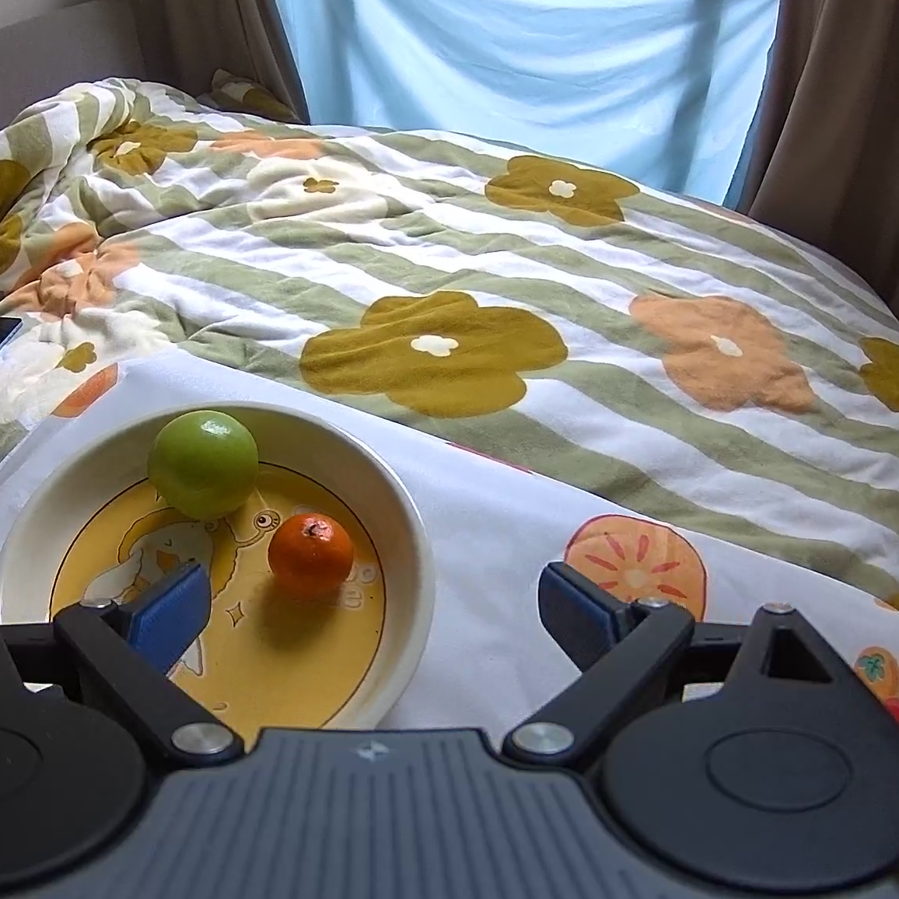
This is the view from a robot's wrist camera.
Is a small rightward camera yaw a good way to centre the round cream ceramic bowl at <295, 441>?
no

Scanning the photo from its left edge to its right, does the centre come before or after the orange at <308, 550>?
after

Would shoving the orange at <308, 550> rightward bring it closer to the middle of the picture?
yes

